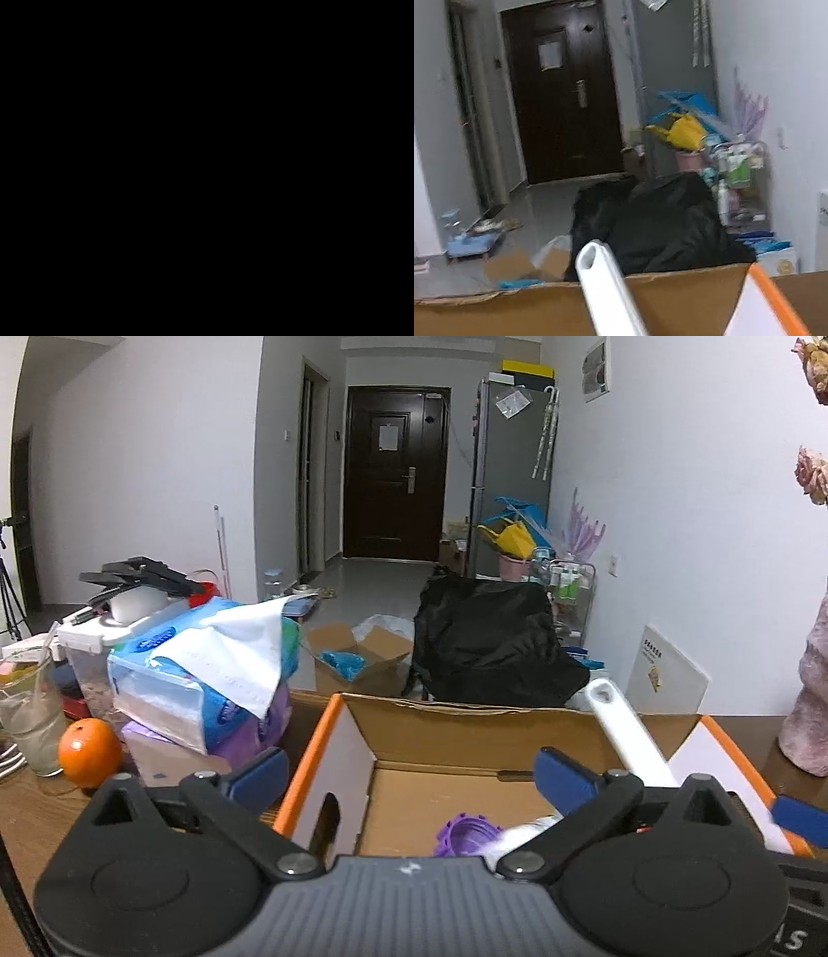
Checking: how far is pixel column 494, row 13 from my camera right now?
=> 4.32 meters
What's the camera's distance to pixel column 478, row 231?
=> 2.80 meters
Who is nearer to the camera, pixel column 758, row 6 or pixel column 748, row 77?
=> Pixel column 758, row 6
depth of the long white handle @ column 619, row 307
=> 0.24 meters
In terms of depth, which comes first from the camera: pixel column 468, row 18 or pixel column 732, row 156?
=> Pixel column 732, row 156
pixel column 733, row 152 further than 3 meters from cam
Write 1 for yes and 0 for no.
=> 0
